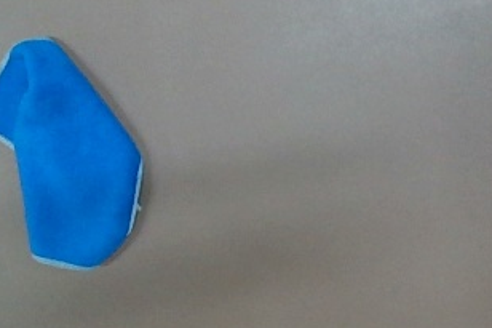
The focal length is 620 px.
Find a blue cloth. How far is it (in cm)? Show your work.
Location: (79, 162)
Opposite edges: (14, 46), (110, 256)
Size in pixels = √((110 − 14)² + (256 − 46)²) = 231 px
Real size ≈ 23.4 cm
Depth = focal length × real size ÷ size in pixels = 620 × 23.4 ÷ 231 = 62.8 cm
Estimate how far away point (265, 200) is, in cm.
63.8
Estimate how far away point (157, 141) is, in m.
0.634
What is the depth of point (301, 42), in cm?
61.5
